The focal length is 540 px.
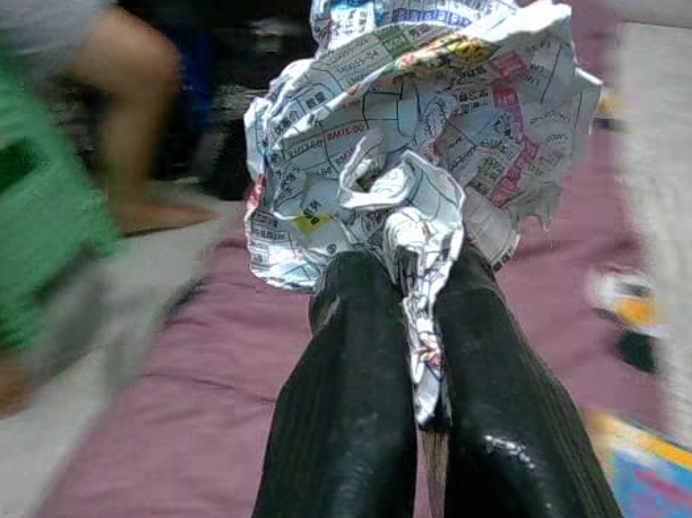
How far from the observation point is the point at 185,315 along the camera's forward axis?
0.497 m

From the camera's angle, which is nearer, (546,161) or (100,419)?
(546,161)

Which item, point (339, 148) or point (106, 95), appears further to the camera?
point (106, 95)

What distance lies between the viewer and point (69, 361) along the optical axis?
1.000m

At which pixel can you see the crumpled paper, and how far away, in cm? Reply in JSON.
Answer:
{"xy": [413, 108], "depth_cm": 9.9}

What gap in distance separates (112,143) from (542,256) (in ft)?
2.631

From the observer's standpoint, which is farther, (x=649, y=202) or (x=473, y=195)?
(x=649, y=202)

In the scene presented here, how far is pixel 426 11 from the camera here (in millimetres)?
99

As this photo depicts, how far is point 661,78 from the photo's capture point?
0.935 m

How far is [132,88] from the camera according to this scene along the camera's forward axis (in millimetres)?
904

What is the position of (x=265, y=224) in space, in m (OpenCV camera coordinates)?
(-0.017, -0.007, 0.113)

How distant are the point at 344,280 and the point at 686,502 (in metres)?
0.408

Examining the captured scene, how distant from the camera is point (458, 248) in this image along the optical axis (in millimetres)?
80

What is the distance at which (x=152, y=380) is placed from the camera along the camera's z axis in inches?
17.61

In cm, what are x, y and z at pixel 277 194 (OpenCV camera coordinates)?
(-1.4, -1.3, 11.0)

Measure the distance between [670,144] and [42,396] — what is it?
1.101 metres

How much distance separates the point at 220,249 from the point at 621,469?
404 millimetres

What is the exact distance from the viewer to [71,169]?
3.314ft
